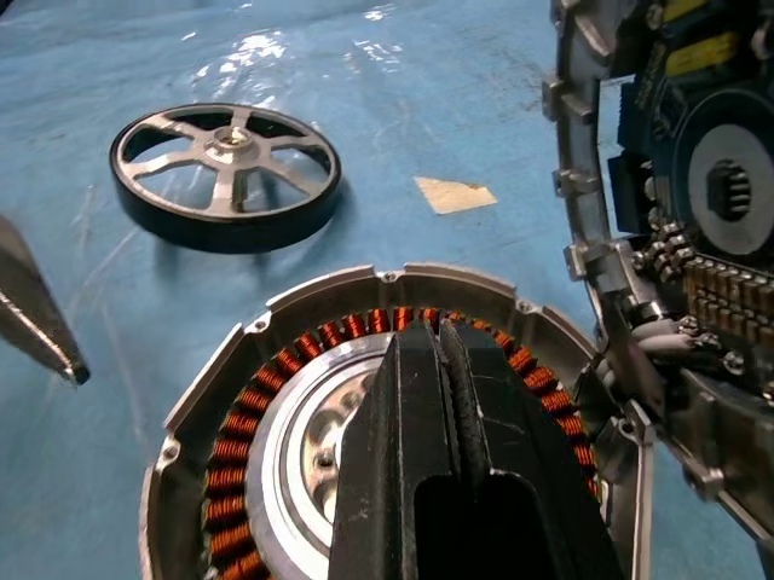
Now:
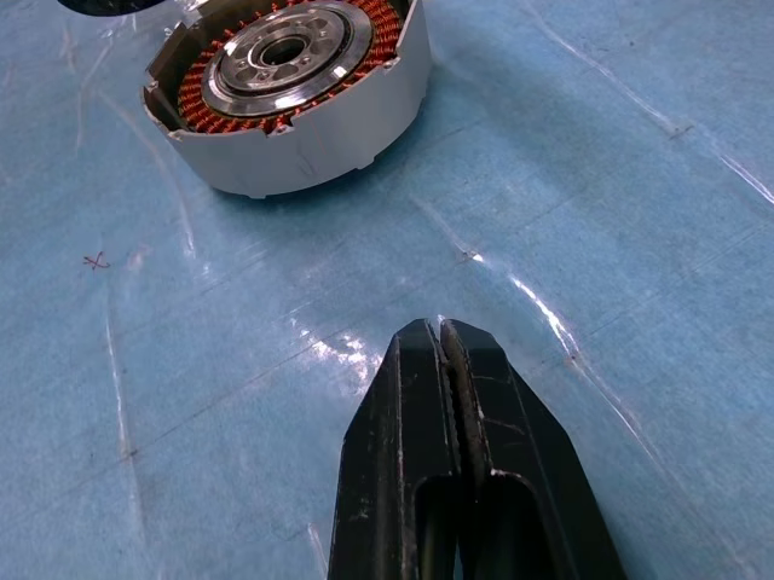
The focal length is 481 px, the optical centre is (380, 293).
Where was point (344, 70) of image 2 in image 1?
hidden
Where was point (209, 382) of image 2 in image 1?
out of view
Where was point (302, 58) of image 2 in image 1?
hidden
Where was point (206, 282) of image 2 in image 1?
out of view
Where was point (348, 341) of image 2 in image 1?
out of view
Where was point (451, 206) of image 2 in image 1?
out of view
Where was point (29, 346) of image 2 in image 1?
out of view
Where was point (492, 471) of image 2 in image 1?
on the gripper
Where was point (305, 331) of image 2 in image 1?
out of view
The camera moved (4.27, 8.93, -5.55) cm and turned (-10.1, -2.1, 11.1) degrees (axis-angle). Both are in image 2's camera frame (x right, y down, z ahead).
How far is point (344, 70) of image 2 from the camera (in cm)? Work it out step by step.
Same point in image 1: hidden, so can't triangulate
Depth ~ 14.1 cm
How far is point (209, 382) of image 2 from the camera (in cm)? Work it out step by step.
Same point in image 1: out of view, so can't triangulate
Depth ~ 13.4 cm
